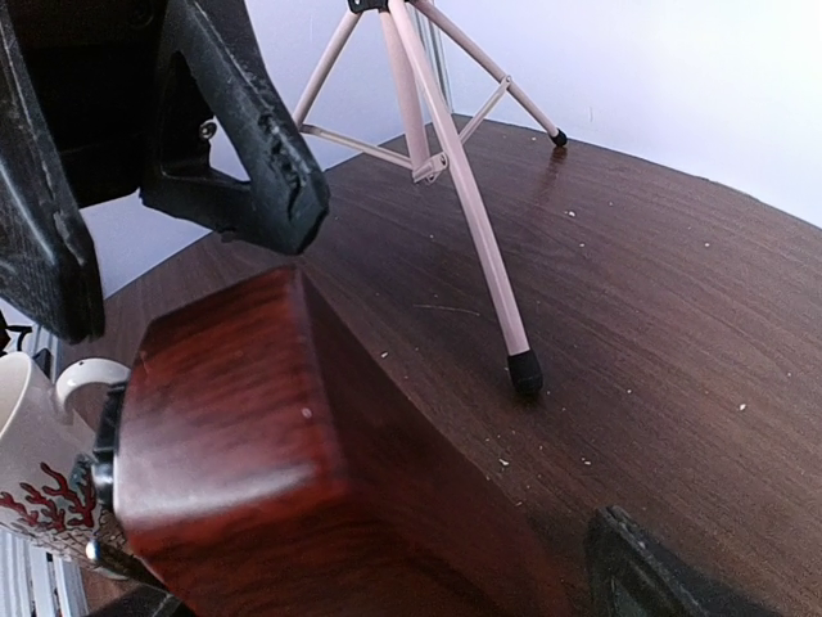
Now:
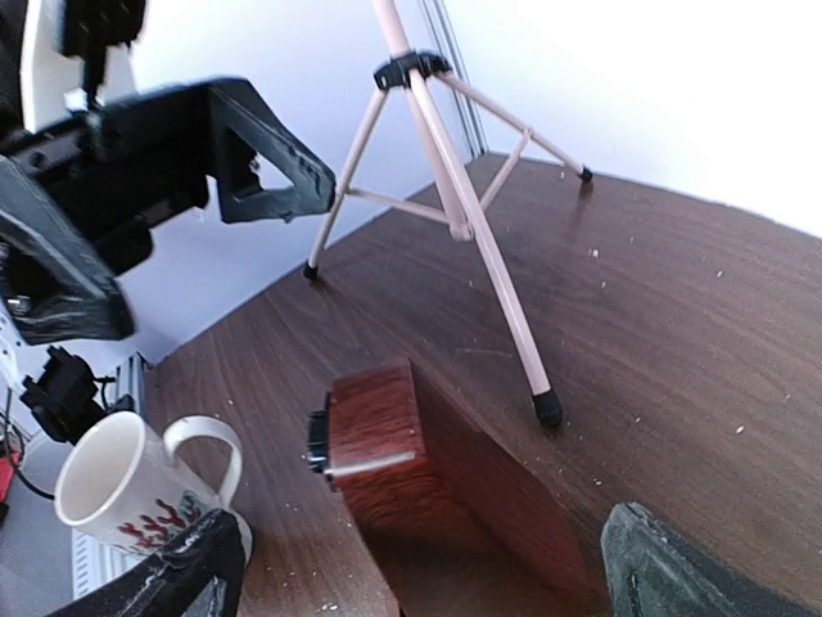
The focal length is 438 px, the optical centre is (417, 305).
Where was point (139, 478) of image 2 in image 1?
[19, 434]
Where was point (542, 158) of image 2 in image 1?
[512, 122]
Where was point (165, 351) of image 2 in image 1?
hidden
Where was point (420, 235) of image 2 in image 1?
[376, 188]
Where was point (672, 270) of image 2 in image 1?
[656, 237]
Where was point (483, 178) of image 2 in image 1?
hidden
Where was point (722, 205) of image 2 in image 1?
[704, 180]
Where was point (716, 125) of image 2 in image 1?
[705, 97]
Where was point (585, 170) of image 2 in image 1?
[559, 133]
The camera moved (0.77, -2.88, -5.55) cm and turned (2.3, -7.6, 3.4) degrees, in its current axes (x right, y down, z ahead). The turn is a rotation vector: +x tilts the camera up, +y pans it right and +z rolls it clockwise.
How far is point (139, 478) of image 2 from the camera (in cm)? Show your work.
In image 1: (19, 434)
Lens distortion: too large to triangulate
Depth by eye ≈ 21.1 cm
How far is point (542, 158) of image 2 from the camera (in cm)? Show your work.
In image 1: (512, 122)
Lens distortion: too large to triangulate
Depth by eye ≈ 67.5 cm
